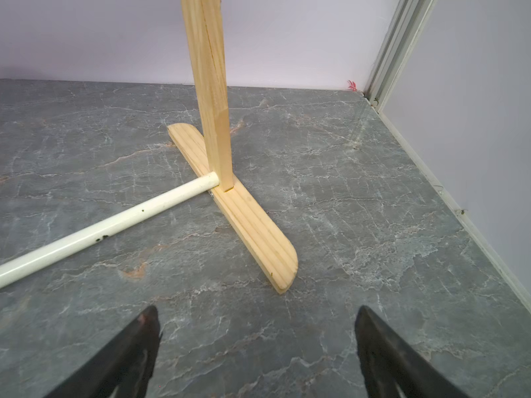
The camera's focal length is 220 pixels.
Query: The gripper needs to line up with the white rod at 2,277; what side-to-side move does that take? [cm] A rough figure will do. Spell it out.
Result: eighteen centimetres left
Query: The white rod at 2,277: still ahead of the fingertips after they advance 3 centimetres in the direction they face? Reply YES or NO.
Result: YES
